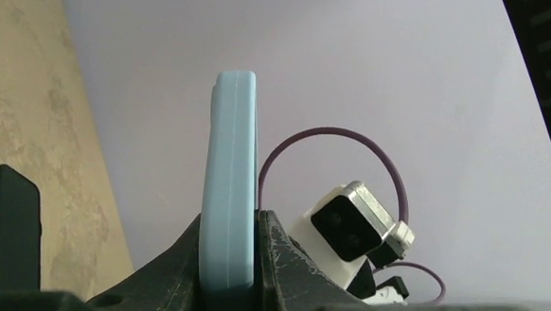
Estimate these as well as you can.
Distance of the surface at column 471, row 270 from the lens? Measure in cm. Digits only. 87
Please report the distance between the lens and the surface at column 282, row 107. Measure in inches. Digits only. 34
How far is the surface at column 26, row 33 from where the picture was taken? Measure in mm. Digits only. 594
